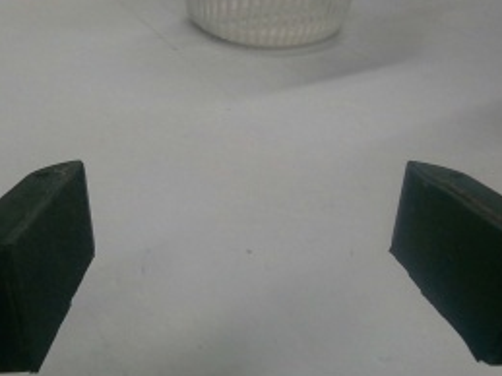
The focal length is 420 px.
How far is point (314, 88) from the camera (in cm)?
26.9
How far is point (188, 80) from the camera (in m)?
0.261
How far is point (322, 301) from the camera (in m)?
0.157
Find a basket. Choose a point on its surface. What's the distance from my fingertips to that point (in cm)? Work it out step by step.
Where the fingertips would meet: pixel (241, 197), depth ≈ 10.8 cm
Basket: pixel (268, 12), depth ≈ 27.8 cm
Ahead = object depth − fingertip depth = 27.8 − 10.8 = 17.0 cm
Right of the fingertips ≈ 2.5 cm
Down from the fingertips ≈ -13.0 cm
Distance = √(ahead² + right² + down²) = √(17.0² + 2.5² + (-13.0)²) = 21.5 cm
